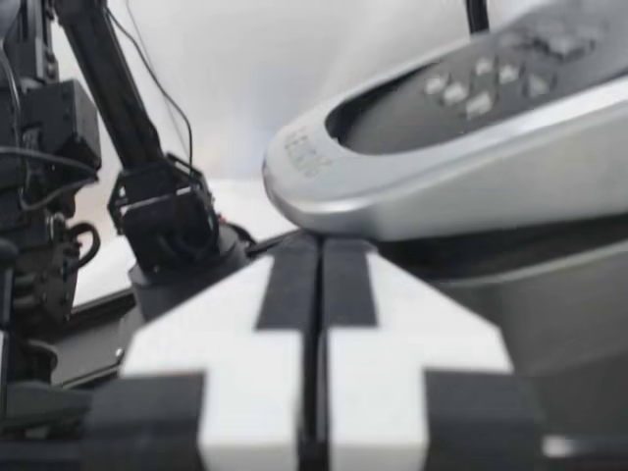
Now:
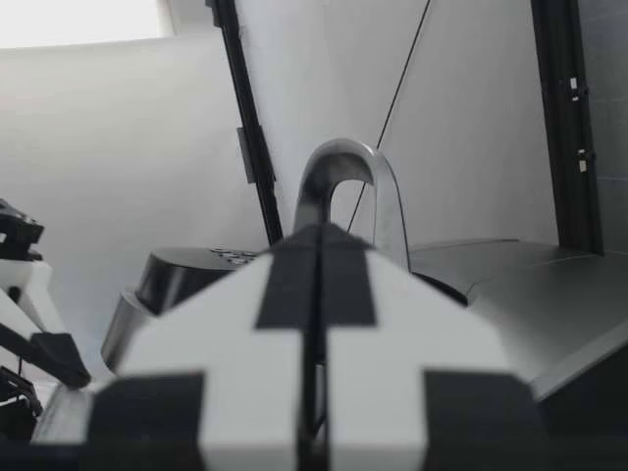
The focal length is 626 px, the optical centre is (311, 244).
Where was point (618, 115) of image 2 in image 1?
out of view
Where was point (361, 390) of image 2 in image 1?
moved
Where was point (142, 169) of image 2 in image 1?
out of view
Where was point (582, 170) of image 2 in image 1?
out of view
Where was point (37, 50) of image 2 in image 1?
out of view
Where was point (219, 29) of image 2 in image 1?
out of view
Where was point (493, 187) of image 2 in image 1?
out of view
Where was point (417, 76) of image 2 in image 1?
out of view
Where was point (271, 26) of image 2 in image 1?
out of view
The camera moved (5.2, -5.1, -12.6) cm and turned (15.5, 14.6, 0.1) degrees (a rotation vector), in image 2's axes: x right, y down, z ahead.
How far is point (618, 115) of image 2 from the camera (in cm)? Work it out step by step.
Match in image 1: out of view, so can't triangulate
Depth by eye ≈ 37.2 cm
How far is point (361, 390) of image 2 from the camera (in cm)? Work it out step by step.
Match in image 1: it moved, so can't triangulate
Depth by eye ≈ 6.4 cm
